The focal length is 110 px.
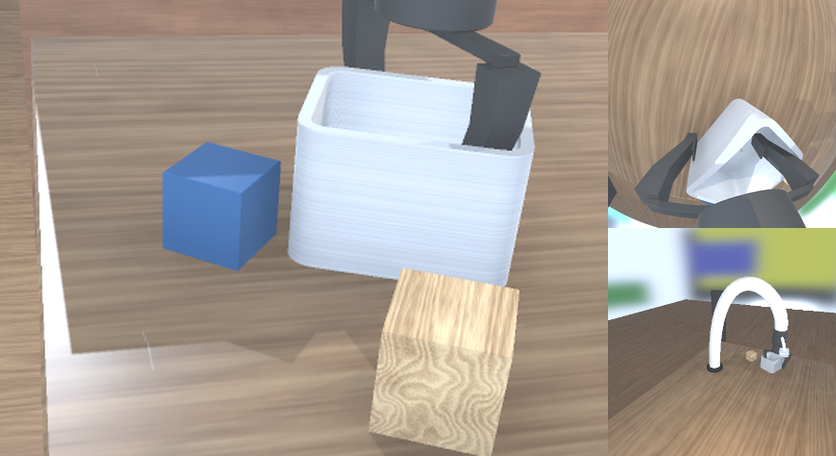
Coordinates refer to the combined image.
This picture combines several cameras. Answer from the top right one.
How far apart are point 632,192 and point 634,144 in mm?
2146

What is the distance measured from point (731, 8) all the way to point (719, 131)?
6.16 inches

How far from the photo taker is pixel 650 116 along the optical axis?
131 millimetres

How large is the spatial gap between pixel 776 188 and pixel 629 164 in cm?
35.0

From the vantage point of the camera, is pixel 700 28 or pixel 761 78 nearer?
pixel 700 28

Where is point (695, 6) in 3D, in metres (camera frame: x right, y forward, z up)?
(-0.028, 0.094, 0.137)

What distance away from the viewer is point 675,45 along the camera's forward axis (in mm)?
109

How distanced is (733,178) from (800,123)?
0.489 ft

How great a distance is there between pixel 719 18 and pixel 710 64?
0.212ft

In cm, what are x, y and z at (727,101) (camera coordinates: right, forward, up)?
(0.7, 13.9, 1.6)

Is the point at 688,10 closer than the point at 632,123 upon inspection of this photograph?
Yes

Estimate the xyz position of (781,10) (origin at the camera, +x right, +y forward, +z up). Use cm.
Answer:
(9.8, 10.5, 15.7)

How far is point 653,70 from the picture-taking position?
0.372 feet

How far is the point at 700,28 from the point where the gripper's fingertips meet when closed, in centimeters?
14.3

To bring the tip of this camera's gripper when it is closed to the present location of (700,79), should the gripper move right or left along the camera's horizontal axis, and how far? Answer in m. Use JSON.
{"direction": "left", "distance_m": 0.029}

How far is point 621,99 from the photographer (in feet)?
0.380

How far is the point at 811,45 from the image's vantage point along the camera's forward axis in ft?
0.419

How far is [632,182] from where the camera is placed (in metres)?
0.168

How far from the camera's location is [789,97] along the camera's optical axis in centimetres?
15.0

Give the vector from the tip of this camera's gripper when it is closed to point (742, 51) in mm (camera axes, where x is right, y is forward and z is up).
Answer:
(21, -24, 109)

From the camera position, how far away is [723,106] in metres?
0.141

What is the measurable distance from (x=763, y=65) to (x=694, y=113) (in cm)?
10.9

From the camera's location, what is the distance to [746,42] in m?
0.119
